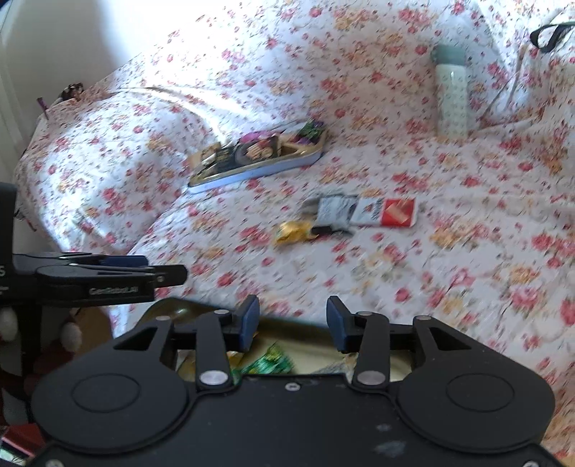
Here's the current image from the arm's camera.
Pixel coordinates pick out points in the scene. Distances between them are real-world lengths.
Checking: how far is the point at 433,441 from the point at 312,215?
around 13.1 in

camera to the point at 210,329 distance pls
around 3.1 in

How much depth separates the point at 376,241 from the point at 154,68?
around 9.6 in

